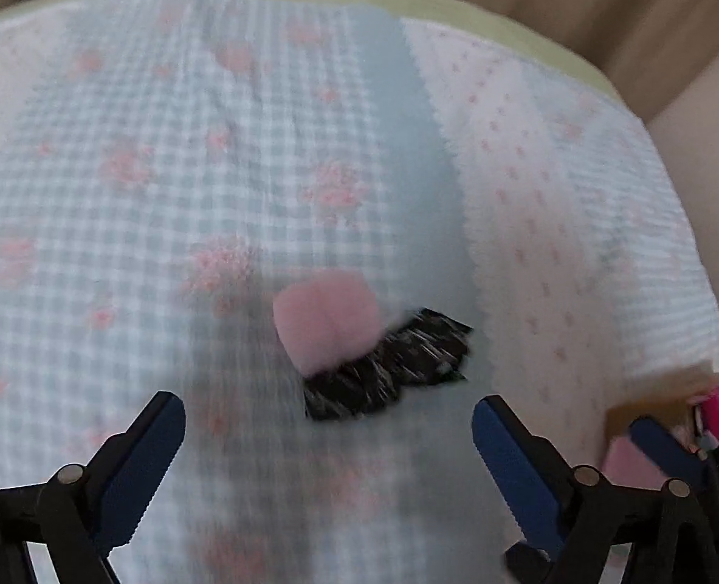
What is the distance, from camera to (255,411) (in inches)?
8.77

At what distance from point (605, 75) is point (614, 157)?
326 mm

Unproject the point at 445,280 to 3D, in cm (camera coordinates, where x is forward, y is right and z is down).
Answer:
(29.4, 6.8, -0.9)

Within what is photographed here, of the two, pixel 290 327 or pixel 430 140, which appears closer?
pixel 290 327

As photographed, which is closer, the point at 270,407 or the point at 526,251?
the point at 270,407

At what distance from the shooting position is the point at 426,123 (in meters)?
0.348

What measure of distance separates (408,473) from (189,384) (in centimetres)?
16.0

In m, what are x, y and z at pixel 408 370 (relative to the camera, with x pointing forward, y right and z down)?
(0.245, 0.033, 0.052)

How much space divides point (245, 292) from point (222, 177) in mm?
97

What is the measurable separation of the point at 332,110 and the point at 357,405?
258 mm

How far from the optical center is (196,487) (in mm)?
195

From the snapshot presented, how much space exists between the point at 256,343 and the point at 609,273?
0.380 meters

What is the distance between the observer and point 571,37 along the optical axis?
502mm

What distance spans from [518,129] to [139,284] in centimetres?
42.6

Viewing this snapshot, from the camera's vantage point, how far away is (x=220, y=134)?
0.925 feet

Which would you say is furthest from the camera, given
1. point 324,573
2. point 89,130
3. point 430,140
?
point 430,140

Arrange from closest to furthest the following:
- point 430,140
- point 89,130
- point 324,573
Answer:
point 324,573 → point 89,130 → point 430,140

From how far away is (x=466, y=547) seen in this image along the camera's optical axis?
22.8cm

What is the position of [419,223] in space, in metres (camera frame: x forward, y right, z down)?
(0.304, 0.050, -0.057)

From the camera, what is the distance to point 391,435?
0.798 ft

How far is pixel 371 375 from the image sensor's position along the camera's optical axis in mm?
237

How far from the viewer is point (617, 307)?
1.139 feet

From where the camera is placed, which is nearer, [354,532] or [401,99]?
[354,532]
